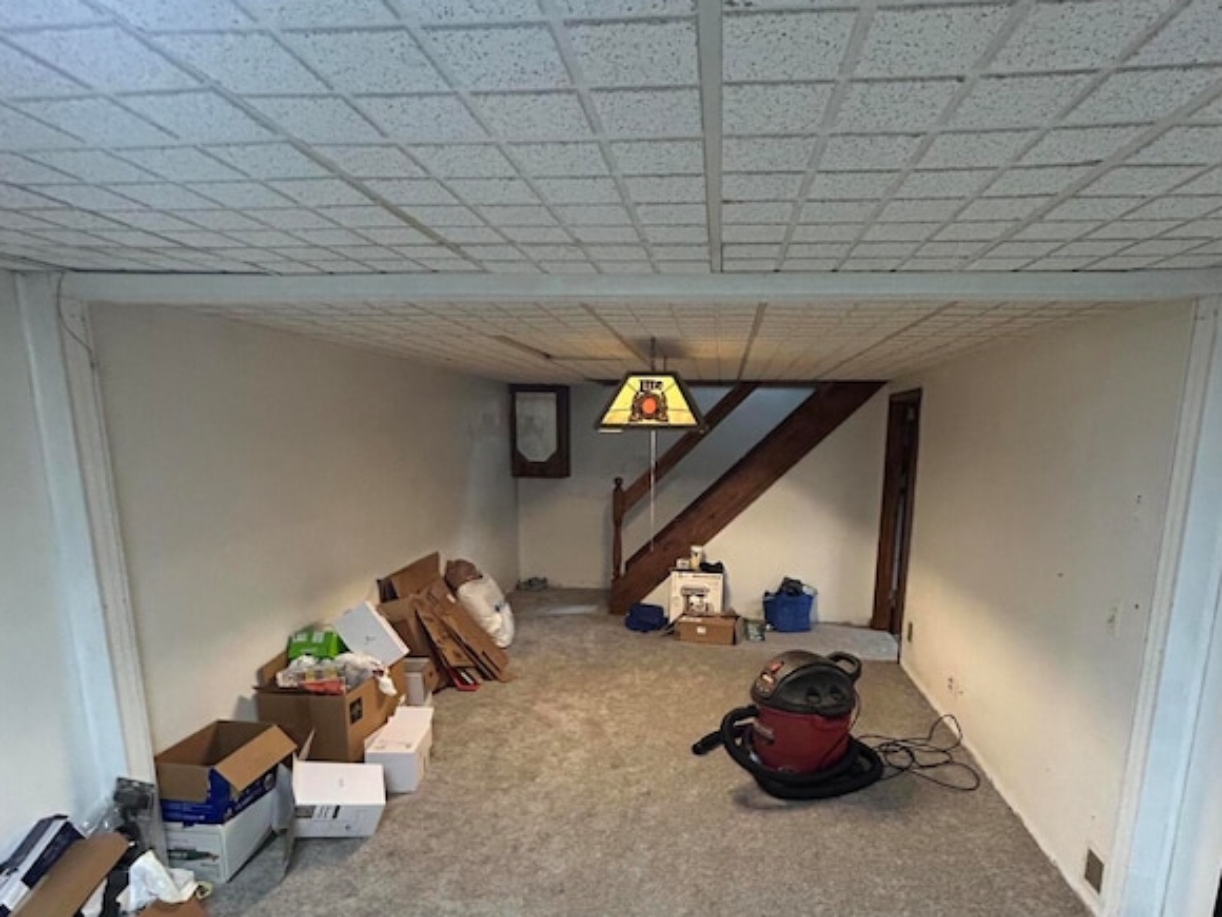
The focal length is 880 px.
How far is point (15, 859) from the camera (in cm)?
216.4
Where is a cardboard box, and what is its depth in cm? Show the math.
Location: (327, 713)
Opposite edges: (253, 700), (388, 717)
Size in pixels = √((388 - 253)² + (717 - 700)²) = 136 px
True size ≈ 46.1 cm
Depth = focal length · true size / size in pixels = 880 · 46.1 / 136 = 298.3 cm
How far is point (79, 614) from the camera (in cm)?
232.8
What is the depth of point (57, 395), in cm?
223.0
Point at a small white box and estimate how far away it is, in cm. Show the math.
Location: (222, 840)
Opposite edges: (169, 863), (274, 816)
Size in pixels = √((274 - 169)² + (863 - 816)²) = 115 px
True size ≈ 33.1 cm
Depth = focal length · true size / size in pixels = 880 · 33.1 / 115 = 253.3 cm
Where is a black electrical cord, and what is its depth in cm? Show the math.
Location: (928, 755)
Opposite edges: (856, 736), (978, 772)
Size in pixels = √((978 - 856)² + (772 - 736)²) = 127 px
True size ≈ 49.2 cm
Depth = focal length · true size / size in pixels = 880 · 49.2 / 127 = 340.9 cm
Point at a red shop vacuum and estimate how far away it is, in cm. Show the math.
Location: (801, 728)
Opposite edges: (694, 743), (873, 749)
Size in pixels = √((873 - 694)² + (749 - 743)²) = 179 px
True size ≈ 62.8 cm
Depth = focal length · true size / size in pixels = 880 · 62.8 / 179 = 308.7 cm
